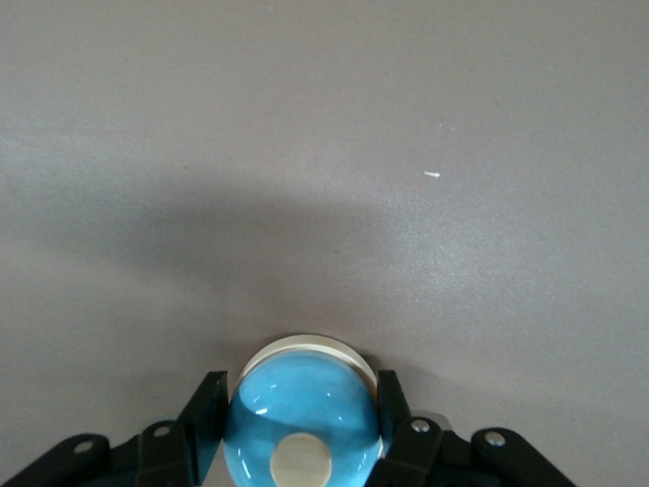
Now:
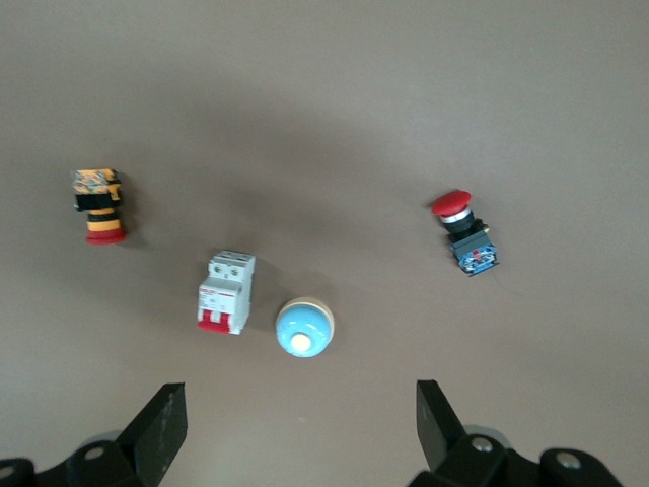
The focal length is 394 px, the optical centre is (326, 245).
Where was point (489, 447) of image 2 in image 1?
on the gripper
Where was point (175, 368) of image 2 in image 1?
out of view
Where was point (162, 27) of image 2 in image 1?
[98, 350]
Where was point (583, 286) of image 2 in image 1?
out of view
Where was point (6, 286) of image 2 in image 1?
out of view
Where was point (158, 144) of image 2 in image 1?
out of view
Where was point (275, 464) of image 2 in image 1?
out of view
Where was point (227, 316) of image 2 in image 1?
out of view
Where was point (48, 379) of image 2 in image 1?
out of view
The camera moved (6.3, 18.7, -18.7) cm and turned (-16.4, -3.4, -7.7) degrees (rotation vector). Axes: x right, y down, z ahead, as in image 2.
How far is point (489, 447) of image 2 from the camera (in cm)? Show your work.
Match in image 1: it moves with the camera, so can't triangulate
Estimated depth ≈ 10.1 cm
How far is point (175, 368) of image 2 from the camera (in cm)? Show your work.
Match in image 1: out of view, so can't triangulate
Estimated depth ≈ 47.7 cm
